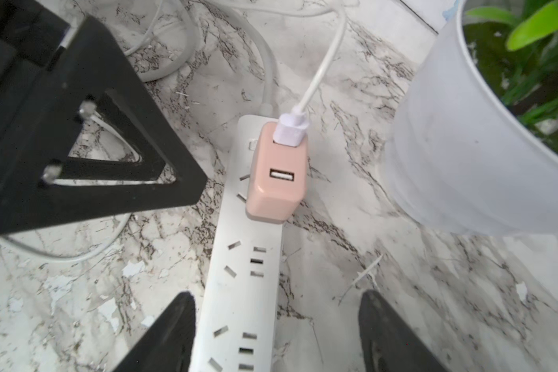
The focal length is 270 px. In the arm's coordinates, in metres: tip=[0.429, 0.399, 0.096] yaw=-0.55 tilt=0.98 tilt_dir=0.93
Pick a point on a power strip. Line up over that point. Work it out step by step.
Power strip: pixel (238, 315)
Where the gripper would land: (258, 311)
Error right in the image ≈ -0.011 m
Error up in the image ≈ -0.002 m
Image right, in the arm's axes = (cos(yaw), sin(yaw)) = (cos(-0.55), sin(-0.55)) = (0.853, -0.523)
Image up, in the arm's axes = (-sin(yaw), cos(yaw)) = (0.523, 0.853)
Move = error right · image right + error up · image up = -0.011 · (0.853, -0.523) + (-0.002) · (0.523, 0.853) = (-0.010, 0.004) m
New position = tip + move = (0.429, 0.399) + (-0.010, 0.004) = (0.419, 0.403) m
Distance to move = √((-0.010)² + 0.004²) = 0.011 m
Lined up before moving (within 0.02 m)? 0.011 < 0.02, so yes
